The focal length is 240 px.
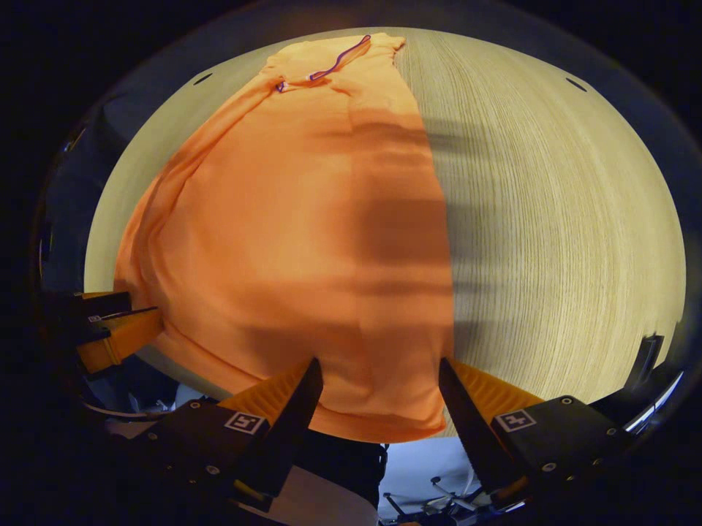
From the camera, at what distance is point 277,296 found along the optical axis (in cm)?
15.2

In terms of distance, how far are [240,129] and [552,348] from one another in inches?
13.75

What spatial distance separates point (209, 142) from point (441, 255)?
0.24 metres

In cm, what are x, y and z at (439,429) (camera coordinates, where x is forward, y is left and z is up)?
(12.2, -6.1, -13.9)

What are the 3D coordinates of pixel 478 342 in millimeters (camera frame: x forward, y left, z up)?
(130, -83, -60)

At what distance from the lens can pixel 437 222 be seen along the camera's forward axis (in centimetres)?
14.4

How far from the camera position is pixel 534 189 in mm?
136

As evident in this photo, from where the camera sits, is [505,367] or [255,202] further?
[255,202]

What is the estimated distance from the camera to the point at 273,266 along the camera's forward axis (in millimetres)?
155

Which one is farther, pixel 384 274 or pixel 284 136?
pixel 284 136

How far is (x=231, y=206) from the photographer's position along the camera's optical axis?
168mm

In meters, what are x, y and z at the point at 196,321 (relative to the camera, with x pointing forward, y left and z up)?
(0.163, 0.134, -0.054)

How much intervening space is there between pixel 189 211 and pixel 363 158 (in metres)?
0.16

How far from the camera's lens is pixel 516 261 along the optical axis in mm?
132

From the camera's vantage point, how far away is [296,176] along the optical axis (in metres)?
0.16

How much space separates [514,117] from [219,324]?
34.4 centimetres

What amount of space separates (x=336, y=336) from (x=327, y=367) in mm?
27

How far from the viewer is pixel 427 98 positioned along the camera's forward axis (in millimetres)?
165

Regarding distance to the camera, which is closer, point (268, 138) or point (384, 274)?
point (384, 274)

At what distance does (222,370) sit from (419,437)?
16.7cm

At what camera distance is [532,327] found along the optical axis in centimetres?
12.3
